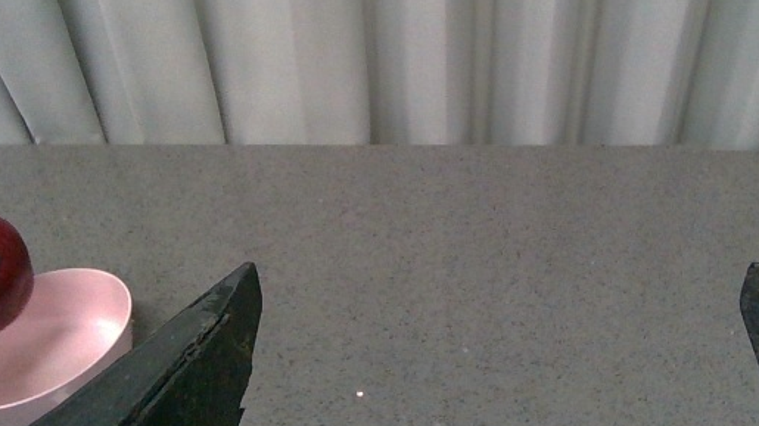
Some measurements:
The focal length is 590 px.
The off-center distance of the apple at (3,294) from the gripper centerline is 27.2 centimeters left.
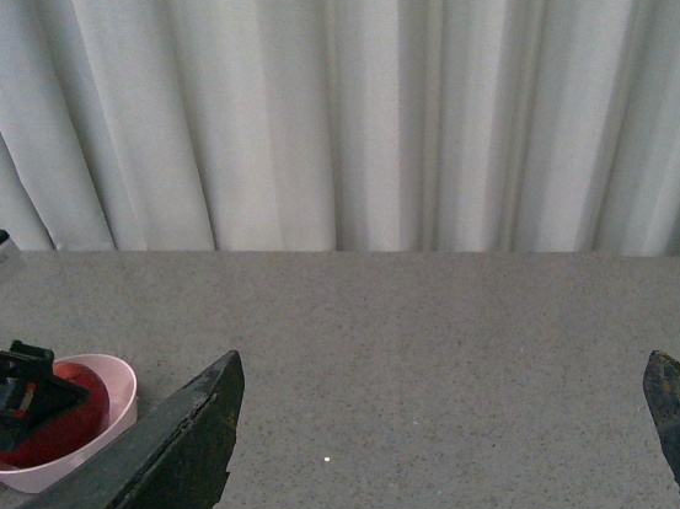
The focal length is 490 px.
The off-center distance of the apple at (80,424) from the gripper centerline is 25.3 centimeters left.
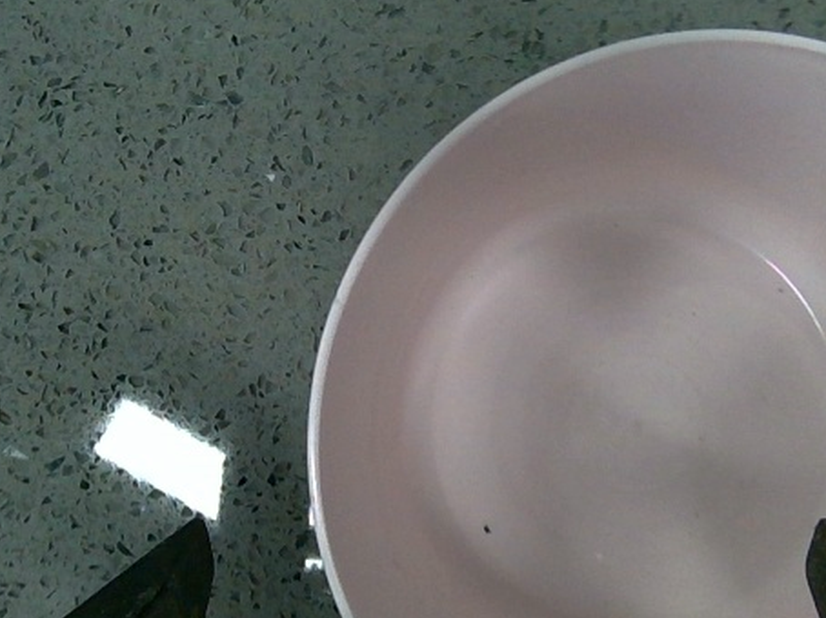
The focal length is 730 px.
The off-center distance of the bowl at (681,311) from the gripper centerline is 4.1 centimeters right.
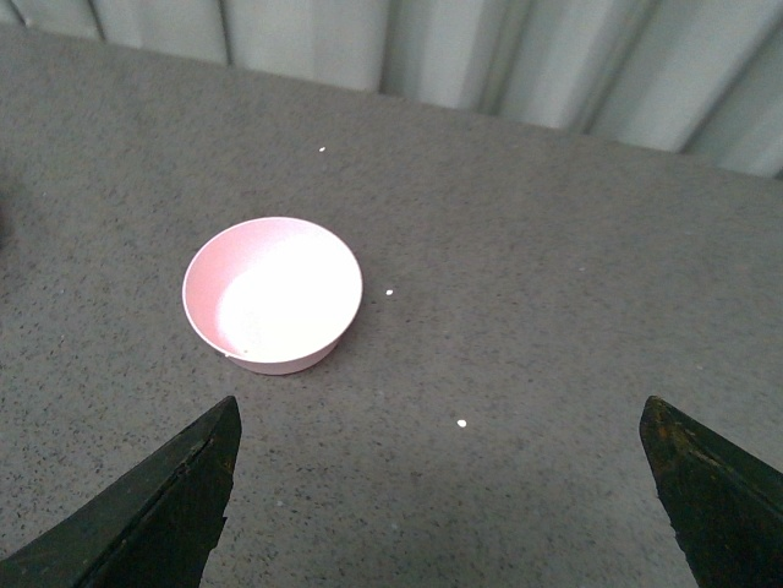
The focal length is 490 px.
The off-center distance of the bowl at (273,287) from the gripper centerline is 10.3 centimeters left.
